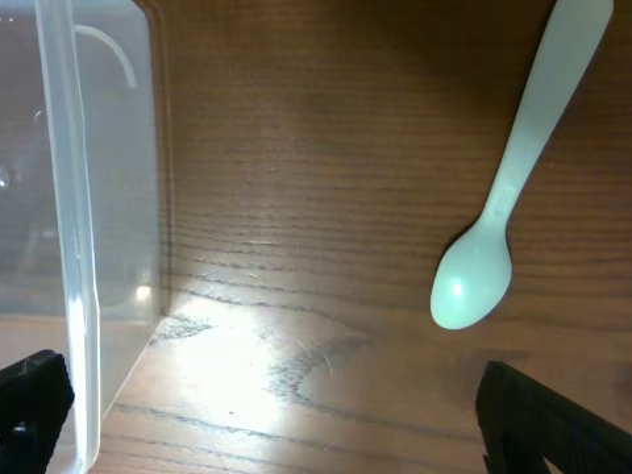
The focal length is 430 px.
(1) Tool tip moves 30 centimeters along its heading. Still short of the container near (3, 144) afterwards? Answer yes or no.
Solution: no
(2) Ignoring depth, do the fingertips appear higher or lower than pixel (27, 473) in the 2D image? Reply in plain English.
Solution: The fingertips are higher in the 2D image.
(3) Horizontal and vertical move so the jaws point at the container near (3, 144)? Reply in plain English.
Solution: Relative to where the gripper currently aims, the container near (3, 144) lies 13.6 centimeters to the left and 2.4 centimeters up.
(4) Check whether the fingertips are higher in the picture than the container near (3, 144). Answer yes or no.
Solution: No.
